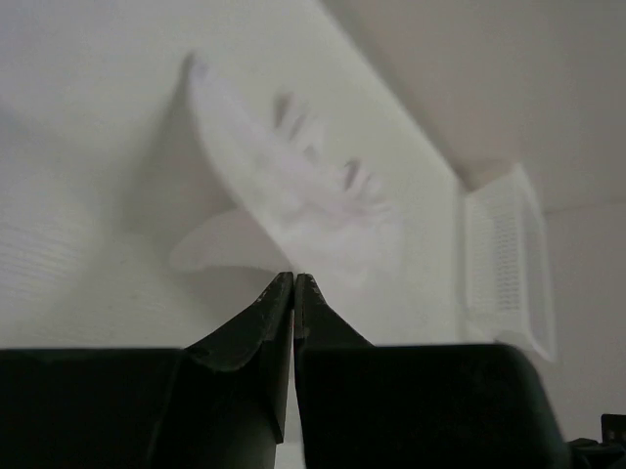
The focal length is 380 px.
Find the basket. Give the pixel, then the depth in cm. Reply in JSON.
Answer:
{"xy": [504, 265], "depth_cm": 66.5}

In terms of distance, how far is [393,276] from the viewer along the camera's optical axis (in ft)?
1.786

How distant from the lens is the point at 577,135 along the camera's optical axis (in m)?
0.650

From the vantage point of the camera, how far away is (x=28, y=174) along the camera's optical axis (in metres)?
0.226

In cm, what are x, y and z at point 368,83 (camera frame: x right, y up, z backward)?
(9.7, 24.3, -58.9)

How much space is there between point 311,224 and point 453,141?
450mm

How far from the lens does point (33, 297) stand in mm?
217

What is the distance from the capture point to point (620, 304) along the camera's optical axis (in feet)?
2.396

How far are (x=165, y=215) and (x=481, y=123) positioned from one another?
0.587 meters

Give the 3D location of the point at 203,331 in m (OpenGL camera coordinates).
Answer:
(-0.079, -0.071, -0.296)

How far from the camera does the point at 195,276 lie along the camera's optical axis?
0.972ft

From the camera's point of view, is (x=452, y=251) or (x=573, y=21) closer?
(x=573, y=21)

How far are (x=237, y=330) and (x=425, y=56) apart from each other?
58.6 centimetres

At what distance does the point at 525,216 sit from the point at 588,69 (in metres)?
0.328

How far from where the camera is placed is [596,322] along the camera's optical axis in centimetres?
74.4

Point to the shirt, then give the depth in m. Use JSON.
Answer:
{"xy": [294, 191], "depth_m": 0.389}

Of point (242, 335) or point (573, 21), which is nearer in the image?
point (242, 335)

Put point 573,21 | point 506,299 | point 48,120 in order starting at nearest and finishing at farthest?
point 48,120 → point 573,21 → point 506,299

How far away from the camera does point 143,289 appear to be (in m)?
0.266
